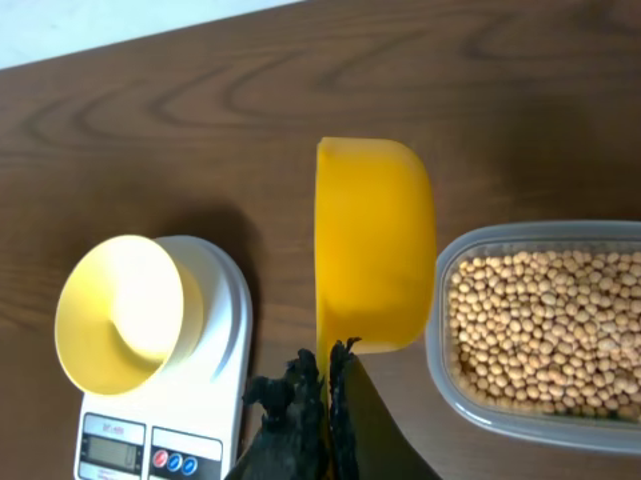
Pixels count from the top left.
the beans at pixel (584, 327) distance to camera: 24.9 cm
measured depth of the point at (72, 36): 52.1 cm
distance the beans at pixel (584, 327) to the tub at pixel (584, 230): 5.6 cm
